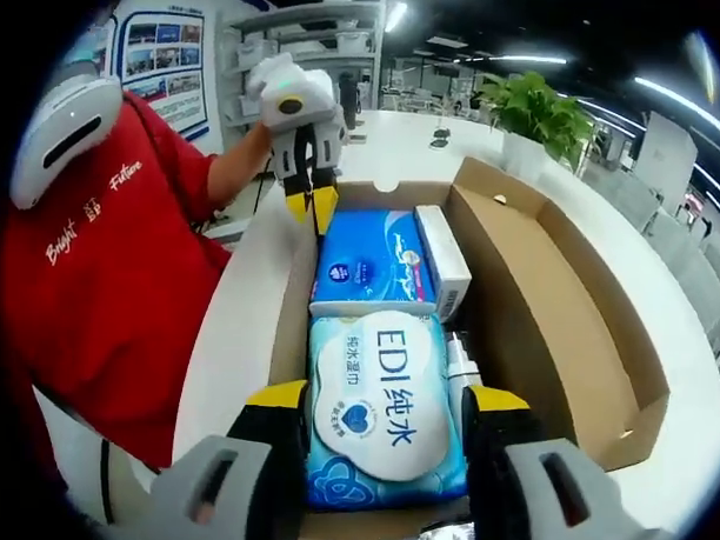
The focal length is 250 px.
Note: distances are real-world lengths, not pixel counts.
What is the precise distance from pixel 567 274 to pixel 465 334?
150 mm

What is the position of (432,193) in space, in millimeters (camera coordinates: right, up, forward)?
(80, 86, 260)

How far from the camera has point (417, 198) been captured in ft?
0.867

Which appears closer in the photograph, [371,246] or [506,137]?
[371,246]

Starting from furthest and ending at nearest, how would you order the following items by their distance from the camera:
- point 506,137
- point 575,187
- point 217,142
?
point 217,142
point 575,187
point 506,137

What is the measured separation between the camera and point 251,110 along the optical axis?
2079 millimetres

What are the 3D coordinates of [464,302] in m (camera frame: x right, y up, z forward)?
(0.096, -0.030, 0.214)

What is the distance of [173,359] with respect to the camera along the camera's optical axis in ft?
0.630

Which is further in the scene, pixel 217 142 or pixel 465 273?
pixel 217 142

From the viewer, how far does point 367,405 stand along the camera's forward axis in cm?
11.9

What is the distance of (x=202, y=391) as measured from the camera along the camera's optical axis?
0.553ft

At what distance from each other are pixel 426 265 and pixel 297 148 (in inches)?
7.09

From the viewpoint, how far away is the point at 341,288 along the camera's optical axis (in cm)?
18.5

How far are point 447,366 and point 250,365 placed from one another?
16.6cm

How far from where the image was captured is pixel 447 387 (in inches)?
5.85

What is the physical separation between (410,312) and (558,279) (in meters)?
0.155

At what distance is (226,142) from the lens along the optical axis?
86.74 inches

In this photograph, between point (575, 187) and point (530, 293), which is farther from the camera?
point (575, 187)

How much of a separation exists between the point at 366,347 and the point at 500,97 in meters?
0.711

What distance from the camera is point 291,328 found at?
0.484 feet

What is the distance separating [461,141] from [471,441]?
1.027 meters

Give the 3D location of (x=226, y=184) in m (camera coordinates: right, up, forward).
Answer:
(-0.211, 0.135, 0.333)

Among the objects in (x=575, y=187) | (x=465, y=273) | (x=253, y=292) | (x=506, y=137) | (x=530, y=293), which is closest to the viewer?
(x=530, y=293)
